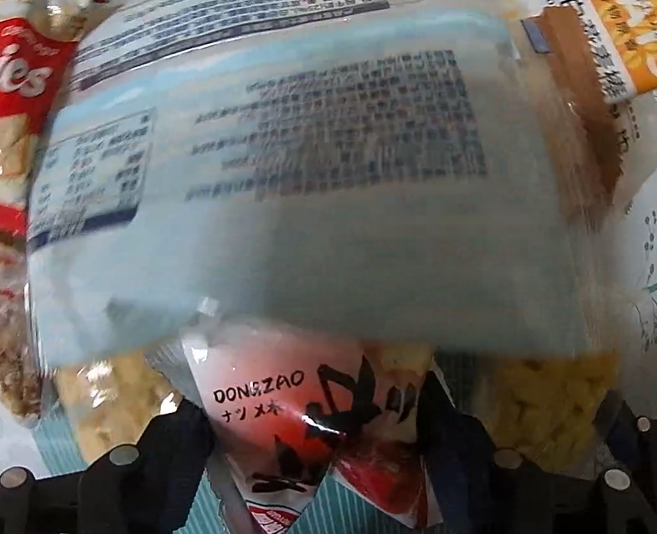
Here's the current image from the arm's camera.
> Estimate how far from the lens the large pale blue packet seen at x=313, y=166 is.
7.1 cm.
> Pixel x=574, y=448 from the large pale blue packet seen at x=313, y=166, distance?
14.4 cm.
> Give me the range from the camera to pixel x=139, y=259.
7.6 cm.
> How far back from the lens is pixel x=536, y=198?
6.7 cm.
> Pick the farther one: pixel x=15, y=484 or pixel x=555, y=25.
Pixel x=555, y=25.
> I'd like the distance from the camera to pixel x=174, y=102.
8.0 cm.
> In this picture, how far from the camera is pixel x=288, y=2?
8.0 cm.
